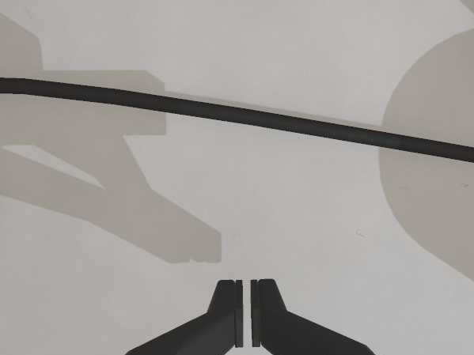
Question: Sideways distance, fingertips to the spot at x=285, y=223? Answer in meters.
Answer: right: 0.014

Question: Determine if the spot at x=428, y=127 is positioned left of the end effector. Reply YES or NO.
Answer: NO

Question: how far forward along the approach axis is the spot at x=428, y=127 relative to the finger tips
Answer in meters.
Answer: 0.016

